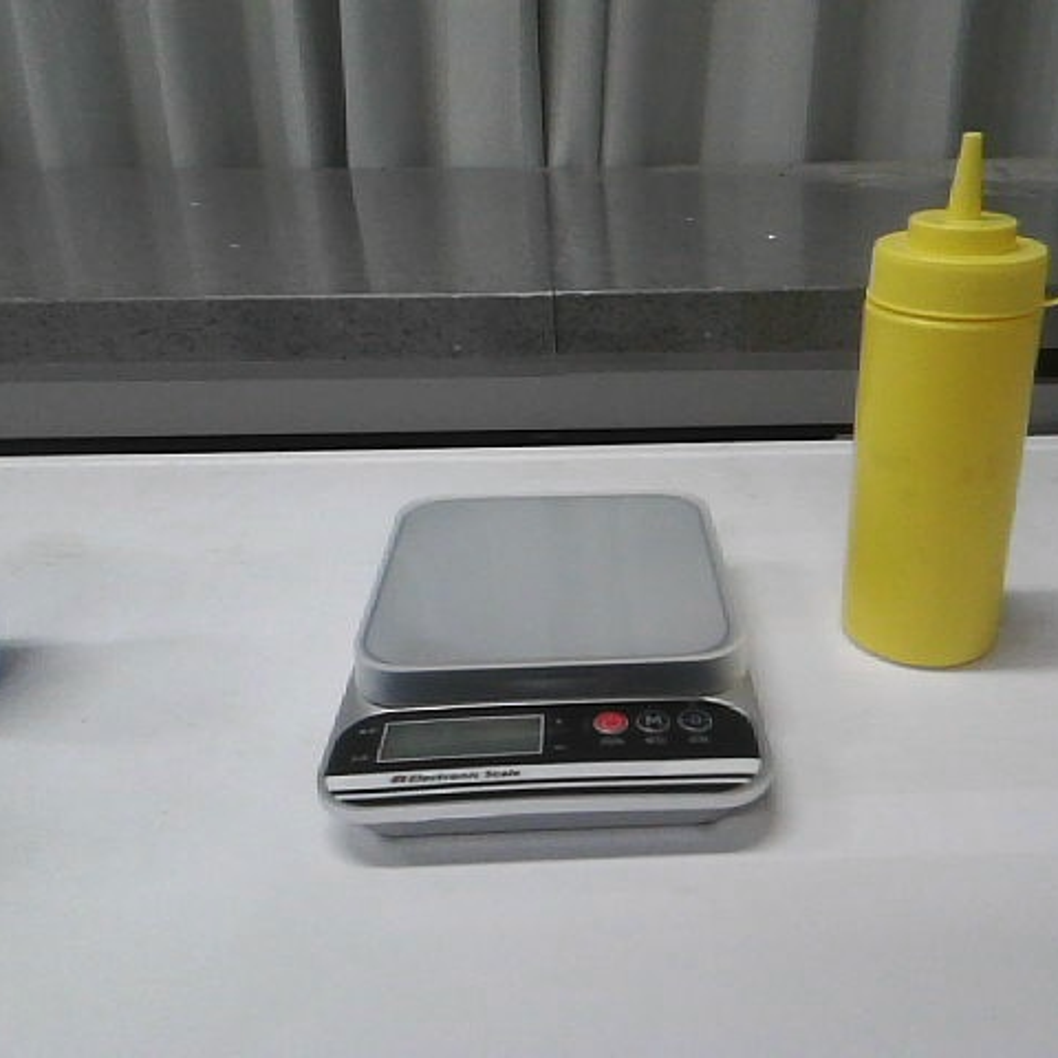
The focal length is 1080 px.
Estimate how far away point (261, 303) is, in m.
0.627
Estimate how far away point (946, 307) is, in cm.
37.9
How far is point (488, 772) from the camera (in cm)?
34.5
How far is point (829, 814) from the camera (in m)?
0.355
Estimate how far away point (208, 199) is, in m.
1.232
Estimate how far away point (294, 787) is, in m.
0.370
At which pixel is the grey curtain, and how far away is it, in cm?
(9, 84), 126.7 cm
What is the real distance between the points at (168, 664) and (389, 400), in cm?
26.5
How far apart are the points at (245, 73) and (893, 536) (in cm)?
111.6
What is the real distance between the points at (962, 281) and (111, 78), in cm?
117.0
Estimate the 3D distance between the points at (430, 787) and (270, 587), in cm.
20.1
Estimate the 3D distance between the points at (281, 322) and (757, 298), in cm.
27.6
